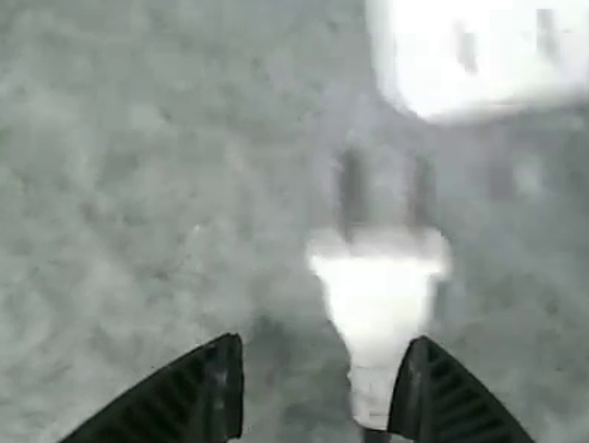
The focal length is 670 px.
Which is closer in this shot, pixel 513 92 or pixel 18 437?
pixel 513 92

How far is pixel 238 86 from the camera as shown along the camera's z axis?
0.381 ft

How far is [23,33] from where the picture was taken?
111mm

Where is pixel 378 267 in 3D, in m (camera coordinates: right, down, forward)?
(0.016, 0.009, 0.126)

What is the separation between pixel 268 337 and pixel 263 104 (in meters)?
0.046

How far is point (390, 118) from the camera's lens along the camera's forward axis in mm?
120

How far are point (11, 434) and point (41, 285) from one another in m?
0.034

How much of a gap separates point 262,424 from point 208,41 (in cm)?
7.7

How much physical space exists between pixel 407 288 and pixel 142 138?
0.182 ft

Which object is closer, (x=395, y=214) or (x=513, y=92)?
(x=513, y=92)

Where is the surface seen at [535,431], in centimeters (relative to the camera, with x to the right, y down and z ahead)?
(5.2, 4.6, 14.5)

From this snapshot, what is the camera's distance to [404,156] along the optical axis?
12.3 cm

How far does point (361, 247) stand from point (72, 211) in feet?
0.173

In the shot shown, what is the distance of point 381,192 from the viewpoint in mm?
125

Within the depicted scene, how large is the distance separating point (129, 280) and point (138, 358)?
0.055 feet

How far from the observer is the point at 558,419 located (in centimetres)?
14.5

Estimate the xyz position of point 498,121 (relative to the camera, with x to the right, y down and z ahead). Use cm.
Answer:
(3.7, -1.8, 12.2)

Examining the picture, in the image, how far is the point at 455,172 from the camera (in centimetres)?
12.5

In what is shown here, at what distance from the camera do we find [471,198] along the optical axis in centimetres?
12.7

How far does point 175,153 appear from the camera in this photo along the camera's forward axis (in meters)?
0.119

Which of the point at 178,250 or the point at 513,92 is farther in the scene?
the point at 178,250
